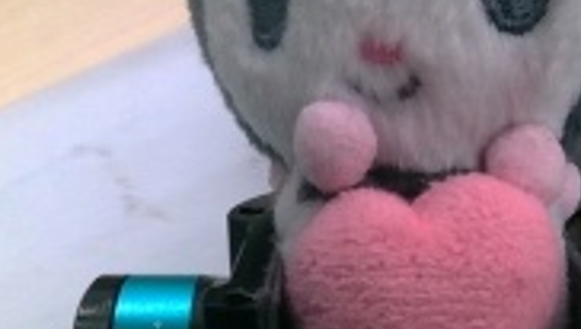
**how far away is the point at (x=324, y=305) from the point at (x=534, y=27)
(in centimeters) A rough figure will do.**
I get 3 cm.

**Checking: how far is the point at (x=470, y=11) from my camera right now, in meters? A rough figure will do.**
Estimated at 0.06 m.

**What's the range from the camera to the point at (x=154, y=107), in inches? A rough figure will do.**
It's roughly 10 in from the lens.

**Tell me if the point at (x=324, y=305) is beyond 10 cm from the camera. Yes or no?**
No.

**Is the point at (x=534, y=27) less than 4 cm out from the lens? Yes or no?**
No.

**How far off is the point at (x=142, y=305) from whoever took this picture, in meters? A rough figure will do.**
About 0.08 m.

